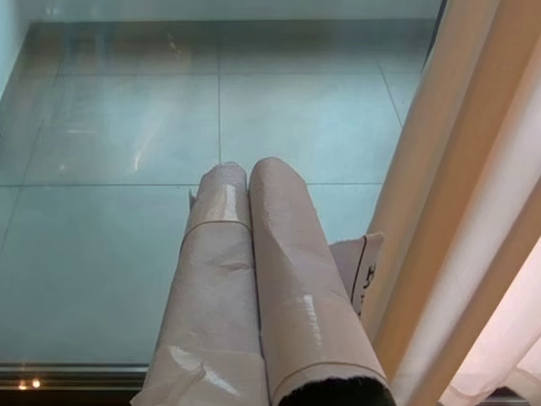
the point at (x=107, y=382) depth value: 1.158 m
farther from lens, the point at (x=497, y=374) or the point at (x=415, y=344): The point at (x=497, y=374)
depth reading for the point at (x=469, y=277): 0.652 m
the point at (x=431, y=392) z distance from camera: 0.830 m
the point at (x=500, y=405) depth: 1.325 m
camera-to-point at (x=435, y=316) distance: 0.691 m
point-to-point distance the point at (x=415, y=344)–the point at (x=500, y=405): 0.727 m
